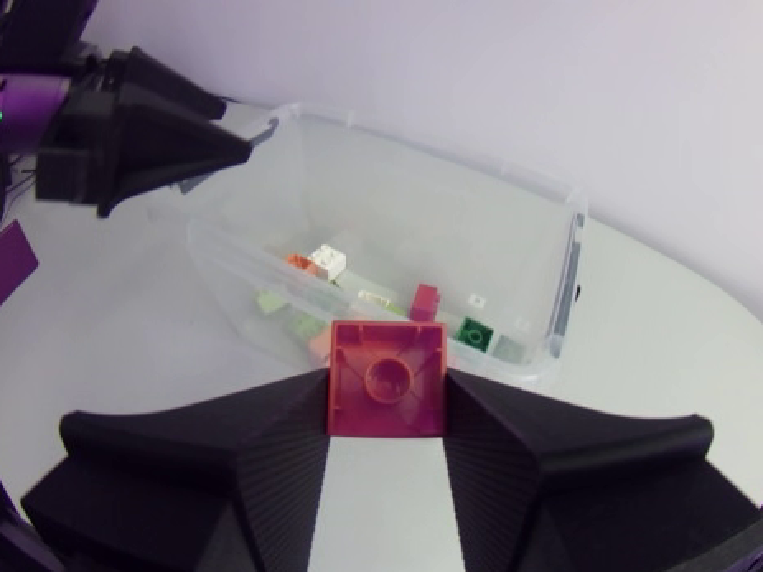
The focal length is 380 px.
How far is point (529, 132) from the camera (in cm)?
51.8
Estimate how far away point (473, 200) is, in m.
0.30
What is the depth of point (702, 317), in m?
0.41
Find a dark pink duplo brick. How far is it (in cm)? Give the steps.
Location: (386, 356)
Endpoints: (386, 322), (386, 437)
Size in pixels = 437 - 322 = 115 px
Actual size ≈ 3.1 cm
Depth = focal length * actual size / size in pixels = 380 * 3.1 / 115 = 10.2 cm
